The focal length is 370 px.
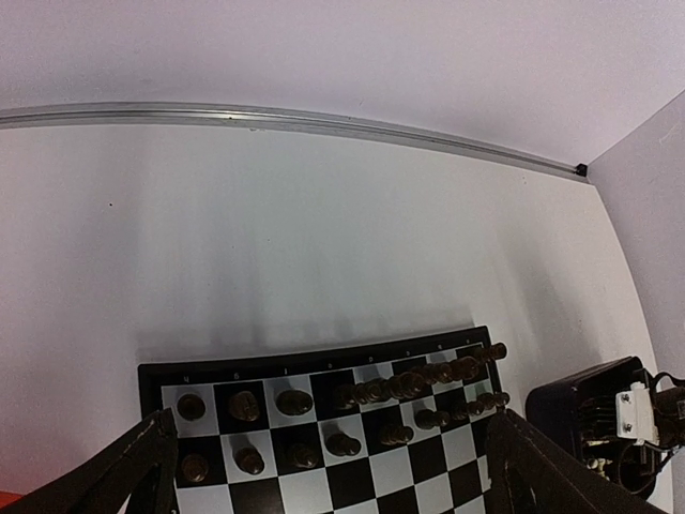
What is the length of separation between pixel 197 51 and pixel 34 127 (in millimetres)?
166

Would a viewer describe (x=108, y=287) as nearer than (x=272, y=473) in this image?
No

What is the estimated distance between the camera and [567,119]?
45.8 cm

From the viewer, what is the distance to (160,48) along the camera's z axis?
26.2cm

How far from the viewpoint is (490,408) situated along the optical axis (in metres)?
0.262

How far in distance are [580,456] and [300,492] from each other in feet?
0.826

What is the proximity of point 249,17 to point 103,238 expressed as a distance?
213 mm

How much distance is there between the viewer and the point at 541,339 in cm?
34.6

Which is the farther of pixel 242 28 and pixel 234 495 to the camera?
pixel 242 28

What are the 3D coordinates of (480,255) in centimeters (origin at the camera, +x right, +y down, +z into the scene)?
(15.4, 0.5, 36.0)

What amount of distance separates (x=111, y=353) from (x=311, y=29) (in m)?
0.304

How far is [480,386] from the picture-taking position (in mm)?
276

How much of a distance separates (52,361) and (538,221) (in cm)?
53.4

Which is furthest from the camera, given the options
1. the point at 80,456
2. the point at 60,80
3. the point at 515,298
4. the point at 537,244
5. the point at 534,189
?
the point at 534,189

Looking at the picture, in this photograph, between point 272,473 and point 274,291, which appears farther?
point 274,291

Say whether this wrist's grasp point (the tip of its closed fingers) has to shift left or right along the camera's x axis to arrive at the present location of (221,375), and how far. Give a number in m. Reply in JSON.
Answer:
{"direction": "left", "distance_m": 0.069}

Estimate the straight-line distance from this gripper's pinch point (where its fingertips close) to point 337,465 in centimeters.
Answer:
14.7

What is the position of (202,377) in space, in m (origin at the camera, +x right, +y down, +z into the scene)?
(-0.080, 0.078, 0.206)

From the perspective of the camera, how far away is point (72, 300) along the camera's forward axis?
20.5cm

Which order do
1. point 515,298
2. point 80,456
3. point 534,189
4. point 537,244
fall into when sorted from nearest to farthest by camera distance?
point 80,456, point 515,298, point 537,244, point 534,189

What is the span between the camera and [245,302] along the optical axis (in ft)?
0.829

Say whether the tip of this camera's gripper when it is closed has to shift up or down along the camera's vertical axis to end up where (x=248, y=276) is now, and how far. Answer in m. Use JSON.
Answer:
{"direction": "up", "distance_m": 0.034}

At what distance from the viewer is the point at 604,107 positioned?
0.434m

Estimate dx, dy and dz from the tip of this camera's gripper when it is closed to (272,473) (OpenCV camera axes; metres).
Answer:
(-0.037, 0.085, 0.102)

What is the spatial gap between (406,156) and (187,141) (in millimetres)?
224

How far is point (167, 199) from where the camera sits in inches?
10.34

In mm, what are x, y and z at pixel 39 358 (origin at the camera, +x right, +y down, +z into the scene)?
(-195, 71, 180)
